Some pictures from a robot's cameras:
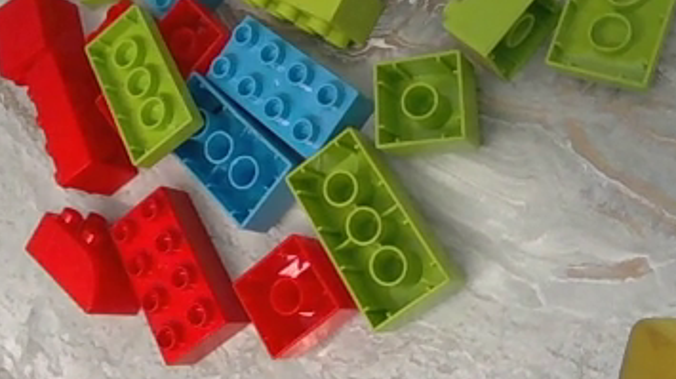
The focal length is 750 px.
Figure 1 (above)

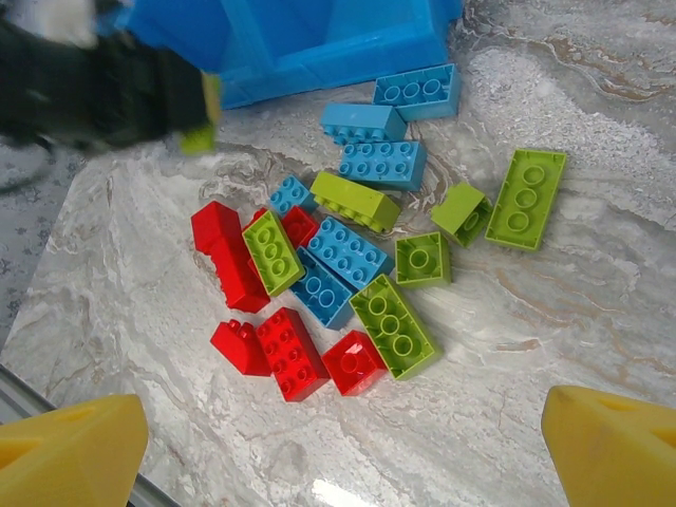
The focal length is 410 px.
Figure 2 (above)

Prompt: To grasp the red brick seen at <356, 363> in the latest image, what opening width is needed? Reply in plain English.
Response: Just about 0.035 m.

